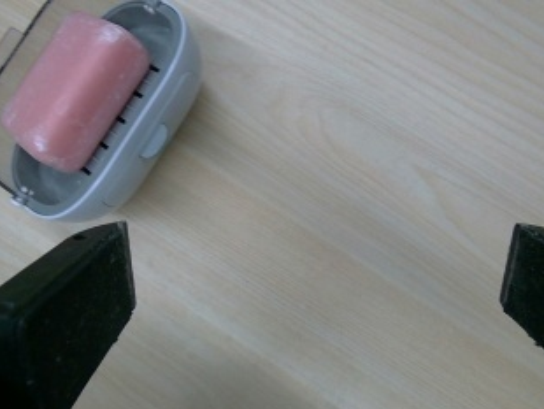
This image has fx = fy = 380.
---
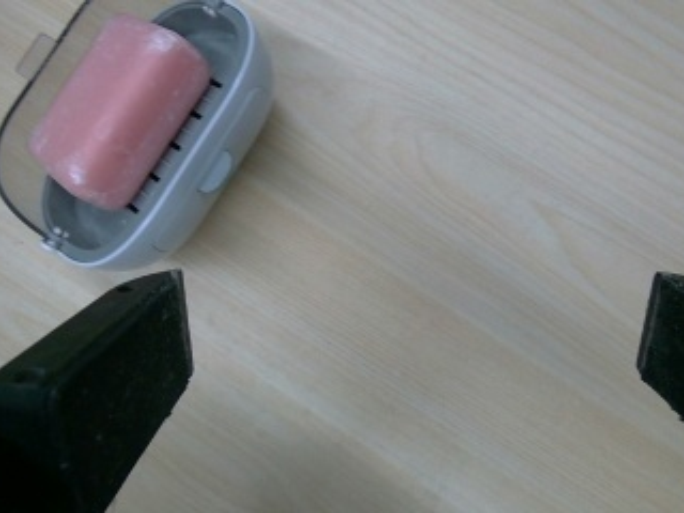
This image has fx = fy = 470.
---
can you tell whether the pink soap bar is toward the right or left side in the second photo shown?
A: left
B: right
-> A
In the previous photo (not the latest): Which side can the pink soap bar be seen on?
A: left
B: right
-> A
